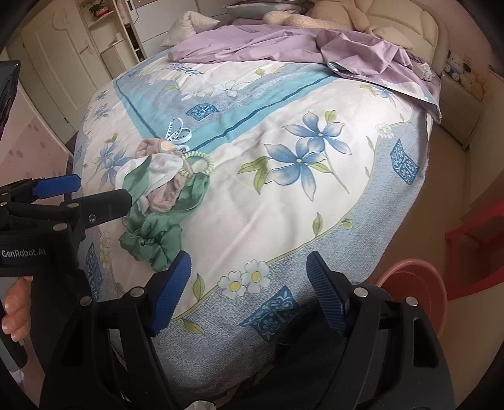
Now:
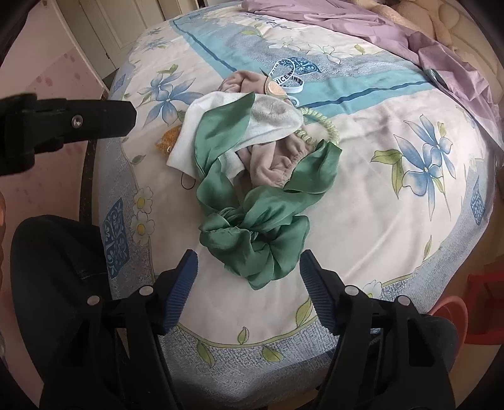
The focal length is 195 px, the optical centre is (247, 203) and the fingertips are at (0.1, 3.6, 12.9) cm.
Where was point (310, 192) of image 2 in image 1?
[183, 209]
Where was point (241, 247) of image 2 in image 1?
[137, 245]
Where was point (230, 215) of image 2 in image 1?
[137, 232]
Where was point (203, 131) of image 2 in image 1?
[125, 188]
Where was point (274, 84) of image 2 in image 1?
[165, 143]
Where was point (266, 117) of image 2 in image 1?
[156, 170]
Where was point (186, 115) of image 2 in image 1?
[115, 180]
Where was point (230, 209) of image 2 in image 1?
[138, 229]
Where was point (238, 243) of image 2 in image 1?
[136, 244]
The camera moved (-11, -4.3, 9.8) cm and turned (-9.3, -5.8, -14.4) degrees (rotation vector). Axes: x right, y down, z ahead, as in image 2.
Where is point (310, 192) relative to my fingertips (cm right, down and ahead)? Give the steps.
Match in image 1: (183, 209)
Lens distortion: small
Corrected for the turn = (183, 209) rotated by (9.3, 5.8, 14.4) degrees = (208, 164)
Disparity in x = 208 - 310 = -102 px
Pixels from centre = 208 - 247 = -39 px
Depth = (focal length * move right - pixels from centre * move ahead) / disparity = (195 * (-11) - (-39) * 9.8) / (-102) = (-2145 - (-382.2)) / (-102) = -1762.8 / (-102) = 17.3 cm
Right of the camera: about 5.8 cm
Down from the camera: about -1.0 cm
From the fingertips = (right, down, depth) - fingertips = (5.8, -1.0, 17.3) - (0.1, 3.6, 12.9) = (5.7, -4.6, 4.4) cm
If I closed now, would that point be between the fingertips? no
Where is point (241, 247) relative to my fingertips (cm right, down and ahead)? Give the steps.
Match in image 1: (137, 245)
Lens distortion: too large to triangulate
Depth: about 11.7 cm
Right of the camera = (x - centre x) * depth / focal length = (241 - 247) * 11.7 / 195 = -0.4 cm
Down from the camera = (y - centre y) * depth / focal length = (247 - 203) * 11.7 / 195 = 2.6 cm
From the fingertips = (right, down, depth) - fingertips = (-0.4, 2.6, 11.7) - (0.1, 3.6, 12.9) = (-0.5, -1.0, -1.2) cm
If I closed now, would that point be between the fingertips? maybe
